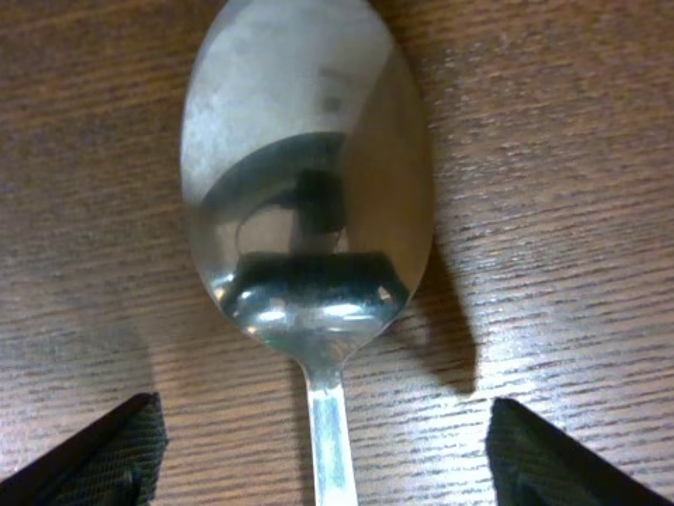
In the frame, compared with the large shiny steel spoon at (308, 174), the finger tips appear lower.
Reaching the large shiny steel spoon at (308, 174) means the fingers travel 0.1 in to the left, 2.1 in up and 0.1 in back.
